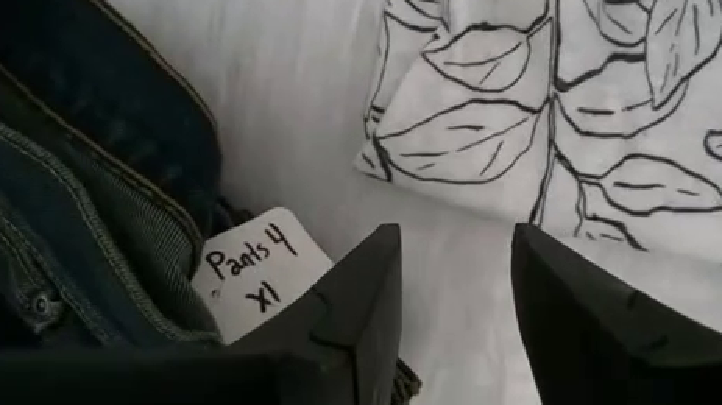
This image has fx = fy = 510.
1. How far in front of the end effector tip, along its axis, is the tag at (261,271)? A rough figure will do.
About 3 cm.
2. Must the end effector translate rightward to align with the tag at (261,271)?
No
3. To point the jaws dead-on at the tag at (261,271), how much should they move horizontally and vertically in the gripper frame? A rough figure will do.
It's 5 cm left and 3 cm down.
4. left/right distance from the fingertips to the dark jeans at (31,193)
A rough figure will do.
Approximately 9 cm left.
